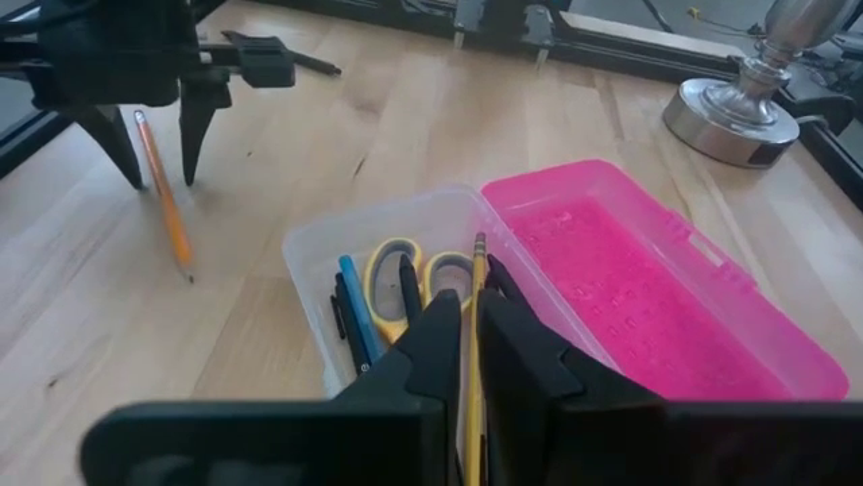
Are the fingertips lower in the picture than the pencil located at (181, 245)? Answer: Yes
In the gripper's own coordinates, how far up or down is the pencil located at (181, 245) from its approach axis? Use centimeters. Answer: Down 4.2 centimeters
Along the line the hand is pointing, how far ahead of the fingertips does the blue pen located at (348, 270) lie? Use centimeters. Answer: 14.8 centimeters
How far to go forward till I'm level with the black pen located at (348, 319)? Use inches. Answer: 4.8 inches
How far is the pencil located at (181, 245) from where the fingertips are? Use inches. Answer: 9.2 inches
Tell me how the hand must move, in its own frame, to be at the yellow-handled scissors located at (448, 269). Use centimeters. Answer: Right 0.1 centimeters, down 6.2 centimeters and forward 16.8 centimeters
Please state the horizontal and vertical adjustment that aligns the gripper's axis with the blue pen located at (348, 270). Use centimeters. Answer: Left 6.1 centimeters and down 5.4 centimeters
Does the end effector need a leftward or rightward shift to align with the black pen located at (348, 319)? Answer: Left
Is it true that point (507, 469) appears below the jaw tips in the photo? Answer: Yes
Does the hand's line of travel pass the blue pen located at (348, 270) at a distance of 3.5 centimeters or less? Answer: No
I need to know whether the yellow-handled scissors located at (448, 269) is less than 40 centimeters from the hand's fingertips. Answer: Yes
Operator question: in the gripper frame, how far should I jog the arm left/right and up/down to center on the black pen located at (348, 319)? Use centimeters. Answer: Left 5.8 centimeters and down 7.3 centimeters
